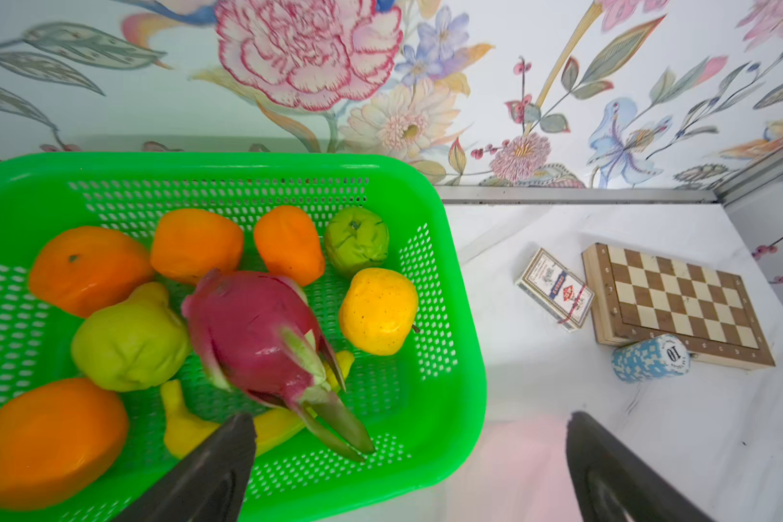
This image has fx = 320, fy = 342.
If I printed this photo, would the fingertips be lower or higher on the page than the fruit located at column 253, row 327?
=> lower
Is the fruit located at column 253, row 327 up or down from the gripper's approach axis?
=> down
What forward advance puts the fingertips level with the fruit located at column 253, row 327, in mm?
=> around 129 mm
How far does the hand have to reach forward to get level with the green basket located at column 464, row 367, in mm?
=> around 131 mm
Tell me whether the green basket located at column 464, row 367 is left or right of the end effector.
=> right
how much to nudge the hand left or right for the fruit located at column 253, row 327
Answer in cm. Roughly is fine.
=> left: 11 cm
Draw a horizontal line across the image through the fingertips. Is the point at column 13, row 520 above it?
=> no
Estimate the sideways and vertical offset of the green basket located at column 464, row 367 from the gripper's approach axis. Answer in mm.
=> right: 46 mm, down: 109 mm
